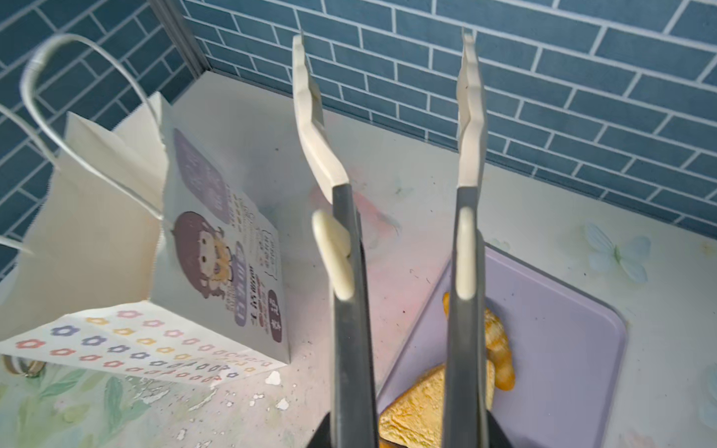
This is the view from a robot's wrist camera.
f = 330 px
depth of the lavender tray at pixel (562, 337)
17.6in
Give the depth of the triangle at pixel (426, 419) relative to the camera.
14.2in
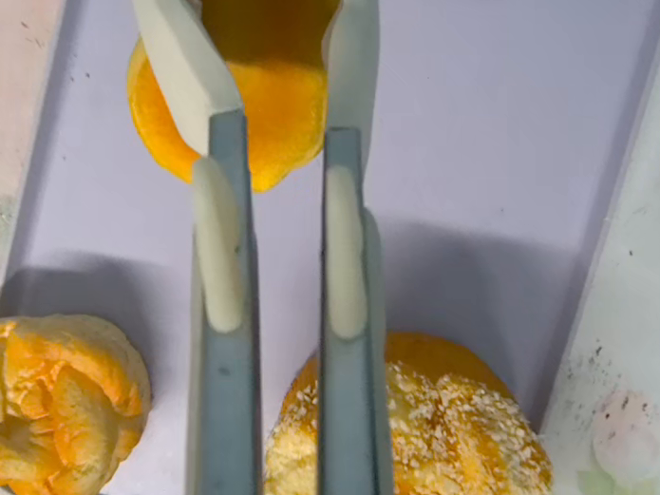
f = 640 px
depth of the spot at (129, 406)
11.4in
Give the depth of the spot at (451, 242) relative to the camera.
12.5in
